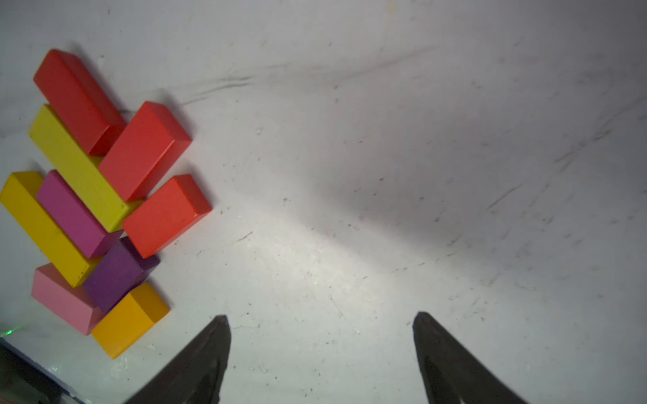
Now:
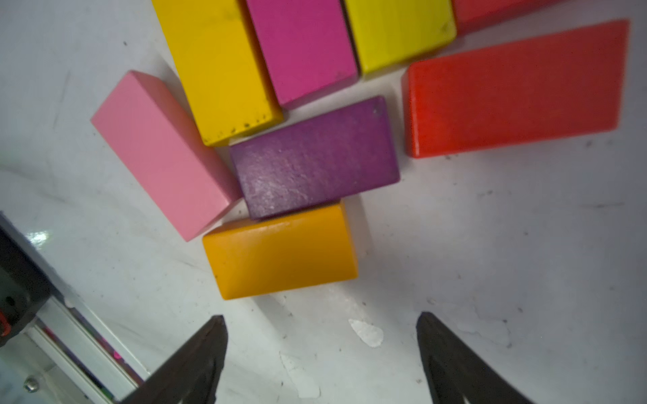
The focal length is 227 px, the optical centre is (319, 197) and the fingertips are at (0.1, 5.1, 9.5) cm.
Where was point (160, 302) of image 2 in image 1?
[104, 373]
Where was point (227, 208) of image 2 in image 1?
[93, 312]
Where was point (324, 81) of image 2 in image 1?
[98, 243]
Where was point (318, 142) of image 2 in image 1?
[108, 268]
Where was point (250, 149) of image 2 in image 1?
[89, 282]
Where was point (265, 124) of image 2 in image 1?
[88, 269]
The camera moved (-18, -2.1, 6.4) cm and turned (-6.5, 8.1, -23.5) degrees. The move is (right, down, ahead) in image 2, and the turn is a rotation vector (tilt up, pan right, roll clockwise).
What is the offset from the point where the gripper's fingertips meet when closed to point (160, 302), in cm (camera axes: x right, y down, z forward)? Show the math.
Same point in image 1: (104, 373)
Lens distortion: small
Corrected for the turn = (104, 373) rotated by (6.5, -8.1, 23.5) degrees = (-7, 248)
Disparity in x = -7 - 160 = -167 px
Pixels from centre = -7 - 319 = -326 px
Depth = (focal length * move right - pixels from centre * move ahead) / disparity = (227 * (-18) - (-326) * 6.4) / (-167) = (-4086 - (-2086.4)) / (-167) = -1999.6 / (-167) = 12.0 cm
Right of the camera ≈ -8.4 cm
Down from the camera ≈ 5.2 cm
From the fingertips = (right, down, depth) - fingertips = (-8.4, 5.2, 12.0) - (0.1, 5.1, 9.5) = (-8.5, 0.1, 2.5) cm
Would closing now pinch that exact spot? no
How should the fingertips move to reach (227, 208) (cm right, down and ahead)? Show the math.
Same point in image 1: (93, 312)
Lens distortion: small
Corrected for the turn = (93, 312) rotated by (6.5, -8.1, 23.5) degrees = (-1, 180)
Disparity in x = -1 - 227 = -228 px
Pixels from centre = -1 - 319 = -320 px
Depth = (focal length * move right - pixels from centre * move ahead) / disparity = (227 * (-18) - (-320) * 6.4) / (-228) = (-4086 - (-2048)) / (-228) = -2038 / (-228) = 8.9 cm
Right of the camera = (x - centre x) * depth / focal length = (227 - 319) * 8.9 / 227 = -3.6 cm
Down from the camera = (y - centre y) * depth / focal length = (208 - 197) * 8.9 / 227 = 0.4 cm
From the fingertips = (right, down, depth) - fingertips = (-3.6, 0.4, 8.9) - (0.1, 5.1, 9.5) = (-3.7, -4.7, -0.6) cm
Would closing now pinch that exact spot? no
